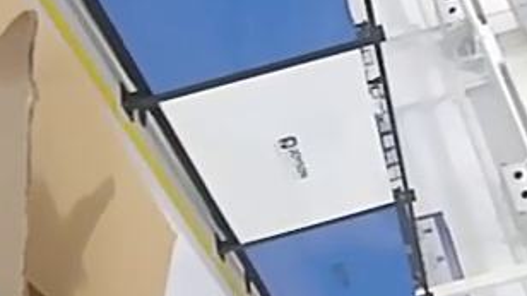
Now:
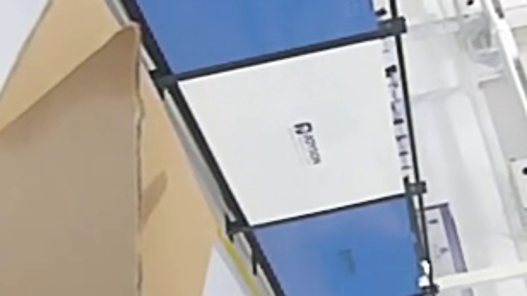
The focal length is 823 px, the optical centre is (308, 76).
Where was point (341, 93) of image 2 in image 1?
[324, 105]
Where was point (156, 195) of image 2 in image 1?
[102, 201]
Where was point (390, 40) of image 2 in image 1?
[370, 49]
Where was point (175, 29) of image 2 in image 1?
[153, 50]
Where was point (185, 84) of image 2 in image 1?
[167, 105]
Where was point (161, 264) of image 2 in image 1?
[116, 274]
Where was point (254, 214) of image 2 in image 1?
[244, 232]
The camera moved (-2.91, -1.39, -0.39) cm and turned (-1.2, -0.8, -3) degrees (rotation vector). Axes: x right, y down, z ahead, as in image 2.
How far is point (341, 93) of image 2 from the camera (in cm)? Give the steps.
Match in image 1: (324, 105)
Lens distortion: small
With the camera's turn undone = (324, 105) rotated by (1.2, 0.8, 3) degrees = (334, 89)
Disparity in x = 334 − 341 = -7 px, too small to triangulate
Depth by eye ≈ 357.6 cm
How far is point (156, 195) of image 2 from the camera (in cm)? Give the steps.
Match in image 1: (102, 201)
Lens distortion: small
With the camera's turn undone = (102, 201) rotated by (1.2, 0.8, 3) degrees = (109, 172)
Disparity in x = 109 − 156 = -47 px
Pixels from centre = 109 − 308 = -199 px
Depth = (focal length × move right − pixels from centre × move ahead) / disparity = (823 × (-2.91) − (-199) × (-0.39)) / (-47) = (-2394.93 − 77.61) / (-47) = -2472.54 / (-47) = 52.6 cm
